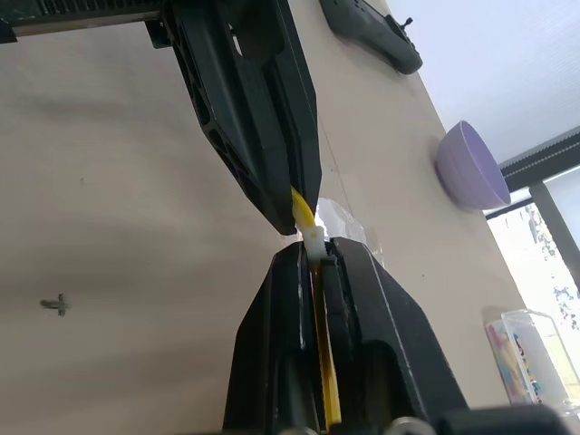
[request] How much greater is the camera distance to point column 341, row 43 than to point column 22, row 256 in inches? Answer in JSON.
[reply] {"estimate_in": 11.2}
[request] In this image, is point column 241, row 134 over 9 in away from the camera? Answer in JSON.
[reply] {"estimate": false}
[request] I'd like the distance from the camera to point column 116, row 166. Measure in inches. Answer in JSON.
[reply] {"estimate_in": 6.1}
